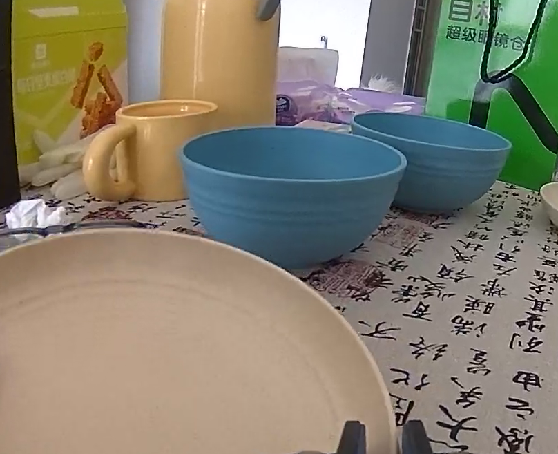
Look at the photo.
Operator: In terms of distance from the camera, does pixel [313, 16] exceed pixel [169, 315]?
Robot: Yep
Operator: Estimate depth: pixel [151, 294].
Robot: About 21.0 cm.
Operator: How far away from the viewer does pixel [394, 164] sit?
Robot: Maybe 34.6 cm.
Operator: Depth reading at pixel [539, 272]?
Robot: About 34.6 cm.
